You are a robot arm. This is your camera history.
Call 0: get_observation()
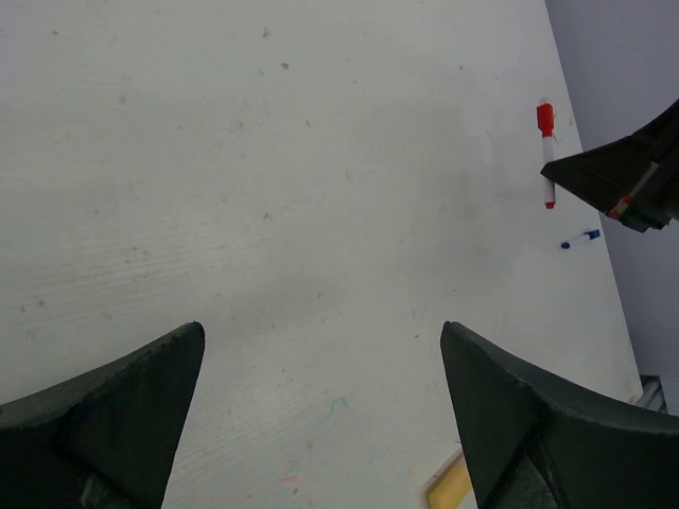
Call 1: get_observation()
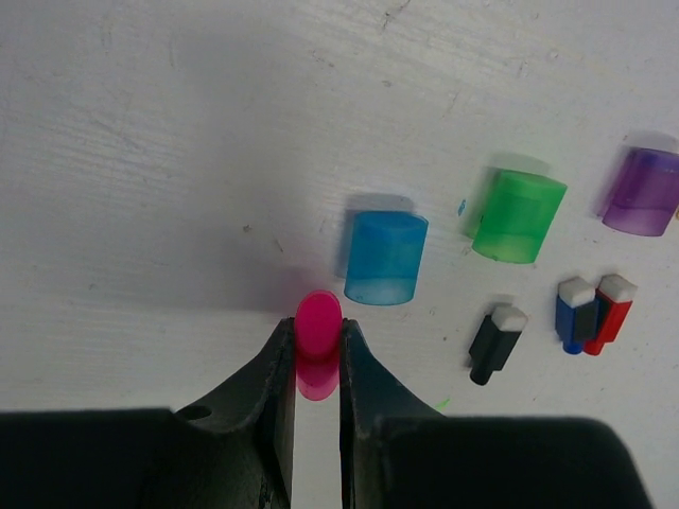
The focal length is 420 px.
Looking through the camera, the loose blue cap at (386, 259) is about fourteen centimetres away.
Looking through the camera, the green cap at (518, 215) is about fourteen centimetres away.
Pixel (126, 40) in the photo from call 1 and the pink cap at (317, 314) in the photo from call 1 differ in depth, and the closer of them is pixel (126, 40) in the photo from call 1.
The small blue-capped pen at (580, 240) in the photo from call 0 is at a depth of sixty centimetres.
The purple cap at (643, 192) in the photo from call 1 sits fifteen centimetres from the camera.
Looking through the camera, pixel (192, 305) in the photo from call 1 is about fifteen centimetres away.
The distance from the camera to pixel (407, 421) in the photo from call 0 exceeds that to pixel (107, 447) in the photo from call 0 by twenty-six centimetres.
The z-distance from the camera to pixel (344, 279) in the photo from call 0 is thirty-three centimetres.
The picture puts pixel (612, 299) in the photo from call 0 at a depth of sixty-four centimetres.
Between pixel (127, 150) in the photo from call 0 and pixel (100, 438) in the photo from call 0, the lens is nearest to pixel (100, 438) in the photo from call 0.
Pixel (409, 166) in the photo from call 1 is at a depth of fourteen centimetres.
